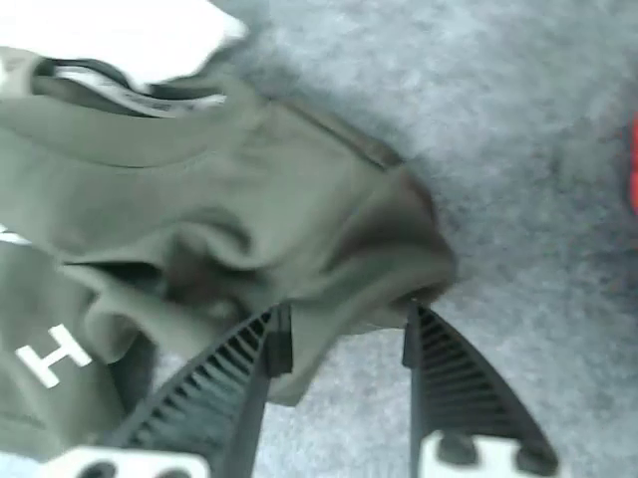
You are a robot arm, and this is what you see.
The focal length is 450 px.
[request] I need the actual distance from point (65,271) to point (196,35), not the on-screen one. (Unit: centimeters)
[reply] I get 10.6 cm.
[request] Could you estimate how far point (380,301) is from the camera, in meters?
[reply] Maybe 0.157 m.
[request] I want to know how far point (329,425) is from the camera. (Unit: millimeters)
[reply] Approximately 190 mm.
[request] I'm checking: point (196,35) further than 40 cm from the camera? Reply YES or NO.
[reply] NO
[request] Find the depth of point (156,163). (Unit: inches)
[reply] Close to 6.8 in.
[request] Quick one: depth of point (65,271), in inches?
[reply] That's 6.4 in.
